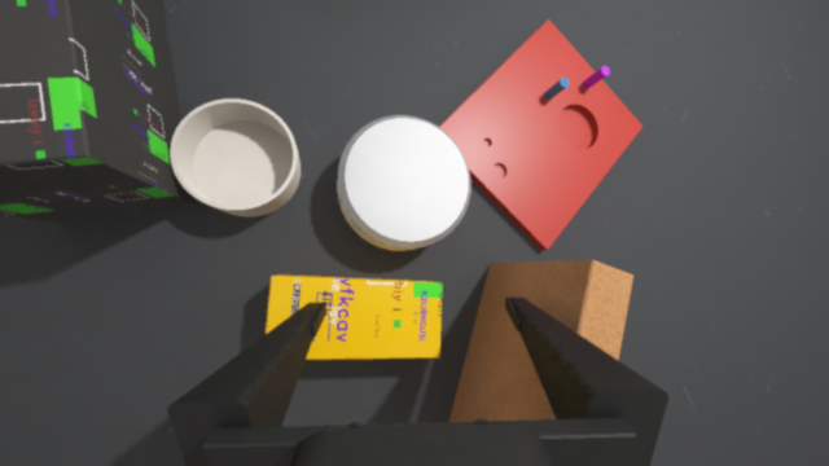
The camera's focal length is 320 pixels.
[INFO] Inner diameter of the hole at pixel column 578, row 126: 1.5 in
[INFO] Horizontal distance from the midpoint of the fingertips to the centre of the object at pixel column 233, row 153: 5.0 in
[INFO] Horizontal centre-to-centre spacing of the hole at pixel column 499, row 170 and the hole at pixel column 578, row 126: 3.3 in
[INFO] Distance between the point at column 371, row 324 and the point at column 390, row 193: 3.0 in
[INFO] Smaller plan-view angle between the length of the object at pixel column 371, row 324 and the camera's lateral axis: 3 deg
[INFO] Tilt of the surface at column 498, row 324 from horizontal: 90 deg
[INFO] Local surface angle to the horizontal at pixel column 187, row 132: 88 deg
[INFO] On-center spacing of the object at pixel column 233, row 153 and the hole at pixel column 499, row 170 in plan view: 6.9 in
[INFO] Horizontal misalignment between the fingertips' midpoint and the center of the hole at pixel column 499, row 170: 4.7 in
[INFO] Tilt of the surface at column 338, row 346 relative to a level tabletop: 0 deg
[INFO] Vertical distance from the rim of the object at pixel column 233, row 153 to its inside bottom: 0.9 in
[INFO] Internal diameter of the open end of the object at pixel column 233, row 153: 2.4 in
